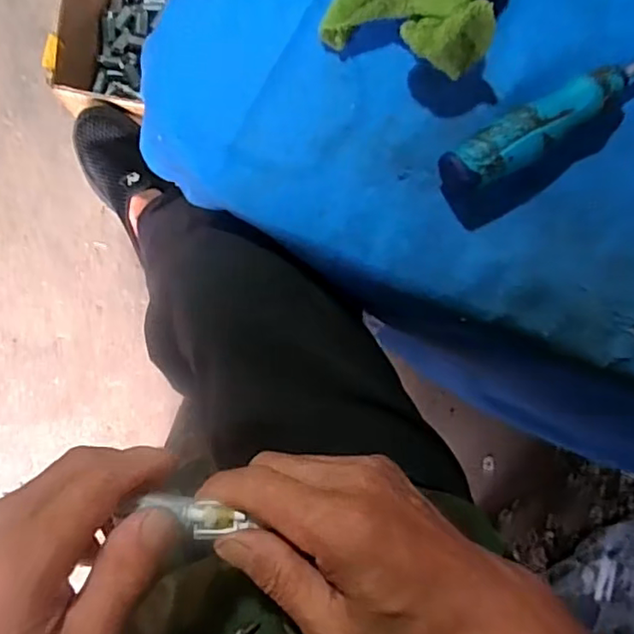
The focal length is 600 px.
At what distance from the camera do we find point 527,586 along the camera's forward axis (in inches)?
11.13

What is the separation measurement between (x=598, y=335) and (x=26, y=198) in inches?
35.33

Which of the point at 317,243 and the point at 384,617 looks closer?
the point at 384,617

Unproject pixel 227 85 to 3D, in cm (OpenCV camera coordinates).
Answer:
(-5.2, -13.2, 33.9)

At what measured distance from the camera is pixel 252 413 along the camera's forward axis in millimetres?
357

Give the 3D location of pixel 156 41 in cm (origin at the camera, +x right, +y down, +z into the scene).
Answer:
(-9.5, -16.1, 34.4)

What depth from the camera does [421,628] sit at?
0.26 metres

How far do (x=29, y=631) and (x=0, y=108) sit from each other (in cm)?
96.8

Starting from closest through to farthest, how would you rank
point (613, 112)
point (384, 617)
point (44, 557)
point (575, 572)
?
point (44, 557), point (384, 617), point (613, 112), point (575, 572)

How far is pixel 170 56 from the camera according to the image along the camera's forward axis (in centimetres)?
34.1

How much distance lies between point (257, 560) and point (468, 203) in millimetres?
211

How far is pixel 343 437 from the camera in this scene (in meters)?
0.38

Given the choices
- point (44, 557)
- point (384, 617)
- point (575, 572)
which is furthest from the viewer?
point (575, 572)

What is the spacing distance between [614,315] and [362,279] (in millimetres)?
137

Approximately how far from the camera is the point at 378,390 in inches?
15.70

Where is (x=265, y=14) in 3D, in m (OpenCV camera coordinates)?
(-0.031, -0.173, 0.344)

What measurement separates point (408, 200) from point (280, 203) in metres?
0.07

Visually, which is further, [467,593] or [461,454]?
[461,454]

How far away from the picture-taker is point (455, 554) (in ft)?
0.89

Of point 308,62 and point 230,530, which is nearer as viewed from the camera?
point 230,530

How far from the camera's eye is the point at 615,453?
1.823 feet

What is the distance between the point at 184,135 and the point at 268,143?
0.05 m

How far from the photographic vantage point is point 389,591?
0.826ft
